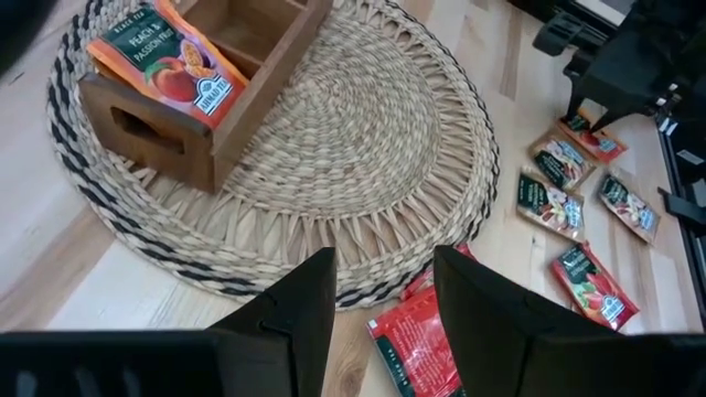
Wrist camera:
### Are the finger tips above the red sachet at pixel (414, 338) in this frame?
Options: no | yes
yes

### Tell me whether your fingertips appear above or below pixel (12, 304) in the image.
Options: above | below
above

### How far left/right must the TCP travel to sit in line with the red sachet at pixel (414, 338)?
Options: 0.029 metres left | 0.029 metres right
0.029 metres right

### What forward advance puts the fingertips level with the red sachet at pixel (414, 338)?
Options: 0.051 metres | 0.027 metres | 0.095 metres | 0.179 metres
0.095 metres

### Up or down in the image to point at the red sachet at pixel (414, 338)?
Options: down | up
down

